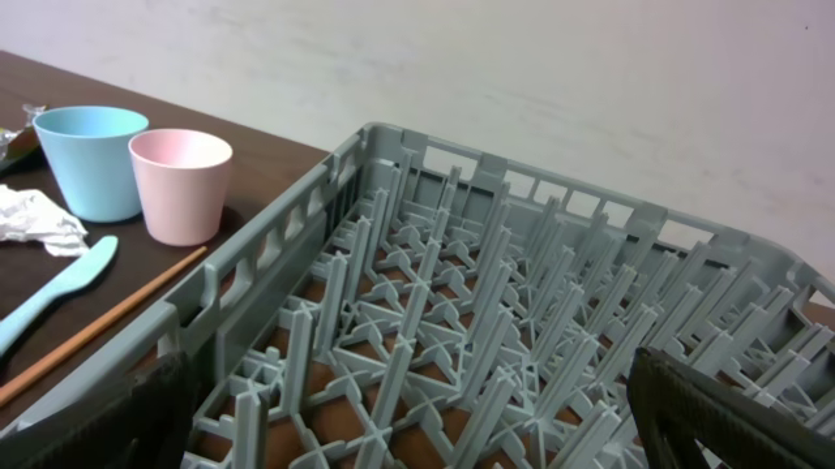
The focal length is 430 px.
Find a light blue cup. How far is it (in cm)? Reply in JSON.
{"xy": [85, 168], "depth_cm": 33.0}
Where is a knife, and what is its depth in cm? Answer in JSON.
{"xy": [80, 274], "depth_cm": 30.6}
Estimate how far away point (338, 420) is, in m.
0.262
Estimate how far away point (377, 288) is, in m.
0.360
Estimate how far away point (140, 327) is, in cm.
17.3
